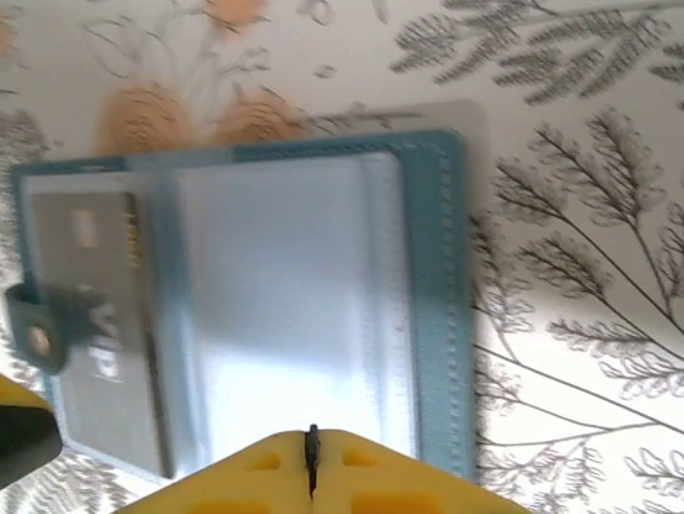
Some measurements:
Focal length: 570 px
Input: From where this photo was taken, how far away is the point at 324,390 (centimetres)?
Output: 13.8 centimetres.
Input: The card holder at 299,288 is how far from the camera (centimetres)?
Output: 13.5 centimetres.
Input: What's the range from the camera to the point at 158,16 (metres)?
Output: 0.151 metres.
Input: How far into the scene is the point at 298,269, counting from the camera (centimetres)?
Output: 13.4 centimetres.
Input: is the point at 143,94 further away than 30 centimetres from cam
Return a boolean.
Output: False
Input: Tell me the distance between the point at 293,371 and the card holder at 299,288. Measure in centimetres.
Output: 2.2 centimetres.
